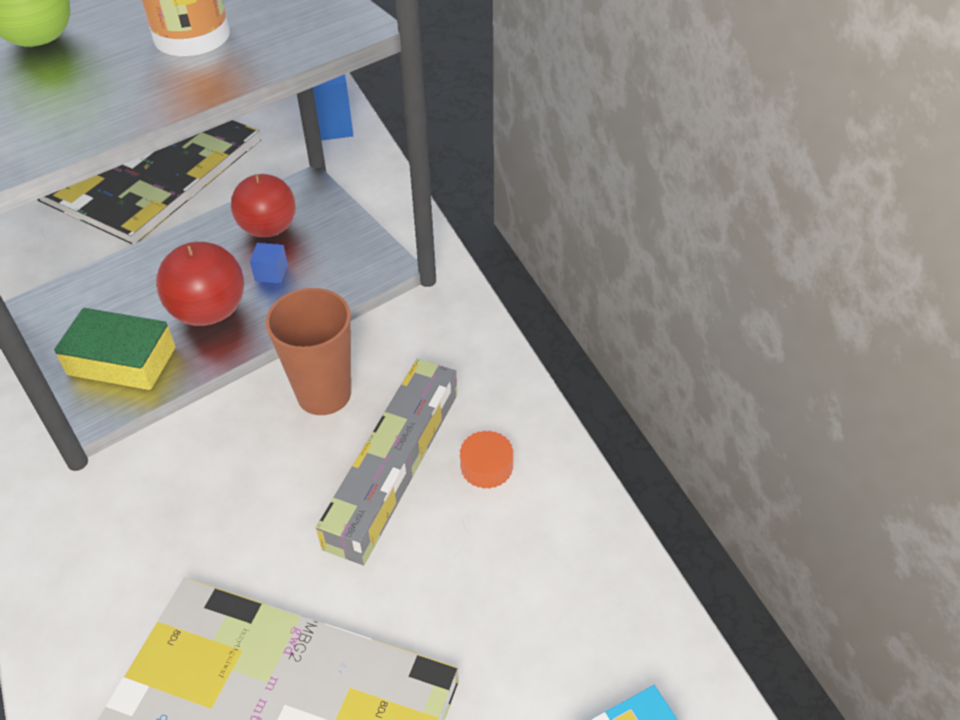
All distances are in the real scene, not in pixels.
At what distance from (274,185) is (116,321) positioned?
21.8 cm

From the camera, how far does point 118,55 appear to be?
2.655 feet

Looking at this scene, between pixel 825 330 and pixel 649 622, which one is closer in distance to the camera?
pixel 649 622

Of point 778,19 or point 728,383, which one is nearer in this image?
point 778,19

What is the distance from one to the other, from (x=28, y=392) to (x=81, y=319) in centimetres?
15.0

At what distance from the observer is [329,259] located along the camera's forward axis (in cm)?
105.0

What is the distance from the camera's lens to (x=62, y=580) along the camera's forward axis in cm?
82.3

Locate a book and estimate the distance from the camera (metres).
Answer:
(153, 182), 1.142 metres

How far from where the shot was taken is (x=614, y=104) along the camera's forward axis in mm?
1395

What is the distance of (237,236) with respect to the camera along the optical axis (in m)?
1.076

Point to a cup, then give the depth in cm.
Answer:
(317,364), 86.6 cm

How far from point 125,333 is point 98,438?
103mm

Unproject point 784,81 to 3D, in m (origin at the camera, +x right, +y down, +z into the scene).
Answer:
(0.318, -0.291, 1.035)

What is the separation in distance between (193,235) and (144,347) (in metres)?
0.200

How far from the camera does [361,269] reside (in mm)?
1039

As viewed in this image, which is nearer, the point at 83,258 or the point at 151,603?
the point at 151,603

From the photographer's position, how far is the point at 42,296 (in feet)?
3.344

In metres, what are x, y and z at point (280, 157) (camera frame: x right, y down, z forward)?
(-0.240, -0.244, 1.193)

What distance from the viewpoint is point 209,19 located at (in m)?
0.795
